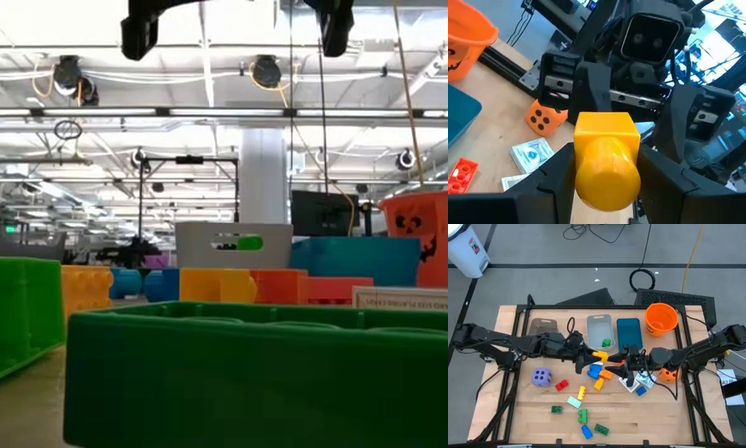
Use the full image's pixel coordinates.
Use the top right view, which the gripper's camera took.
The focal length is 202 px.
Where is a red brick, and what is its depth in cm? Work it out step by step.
Position in the image: (460, 176)
Edges: (450, 173), (470, 184)
Apparent span = sqrt((470 - 450)**2 + (184 - 173)**2) = 23 px
Real span ~ 3.4 cm
Distance from the camera = focal length * real span / apparent span = 202 * 3.4 / 23 = 29.9 cm
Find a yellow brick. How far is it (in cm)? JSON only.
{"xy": [606, 158], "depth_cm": 8.0}
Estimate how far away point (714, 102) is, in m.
0.187
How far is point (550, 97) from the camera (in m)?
0.208
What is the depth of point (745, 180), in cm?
339.0
